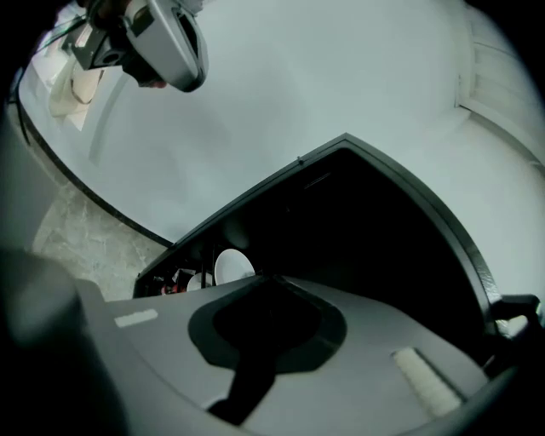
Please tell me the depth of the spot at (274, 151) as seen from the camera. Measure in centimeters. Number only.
45.1

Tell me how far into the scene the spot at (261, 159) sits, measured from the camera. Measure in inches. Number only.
18.4

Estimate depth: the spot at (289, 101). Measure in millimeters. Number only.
336

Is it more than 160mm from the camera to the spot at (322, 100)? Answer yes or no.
yes

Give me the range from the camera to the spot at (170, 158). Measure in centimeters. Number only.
37.9

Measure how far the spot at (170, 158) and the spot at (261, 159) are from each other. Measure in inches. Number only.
13.6

